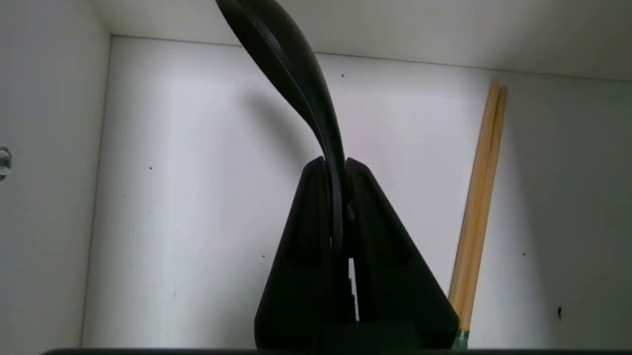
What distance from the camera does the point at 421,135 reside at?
17.4 cm

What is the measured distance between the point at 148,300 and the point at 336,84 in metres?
0.149

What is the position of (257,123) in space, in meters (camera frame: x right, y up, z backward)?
(-0.031, 0.029, -0.172)

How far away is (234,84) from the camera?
6.87 inches

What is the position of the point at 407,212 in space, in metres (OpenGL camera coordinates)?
(0.049, -0.019, -0.169)

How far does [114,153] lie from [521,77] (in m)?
0.242

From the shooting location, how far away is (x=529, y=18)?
16.7 centimetres

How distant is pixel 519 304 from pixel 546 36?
0.150 m

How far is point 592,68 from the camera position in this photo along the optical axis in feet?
0.637

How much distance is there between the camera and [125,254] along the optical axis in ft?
0.520

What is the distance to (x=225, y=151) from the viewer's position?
170 mm

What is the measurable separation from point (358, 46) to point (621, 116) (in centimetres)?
16.6

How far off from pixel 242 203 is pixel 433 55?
13.7 centimetres

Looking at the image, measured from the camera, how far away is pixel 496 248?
0.176 m

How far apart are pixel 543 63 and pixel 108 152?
25.6 cm

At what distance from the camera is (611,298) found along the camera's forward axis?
0.564 ft

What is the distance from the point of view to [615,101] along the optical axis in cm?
19.5

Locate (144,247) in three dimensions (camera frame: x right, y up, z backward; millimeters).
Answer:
(-86, -35, -160)
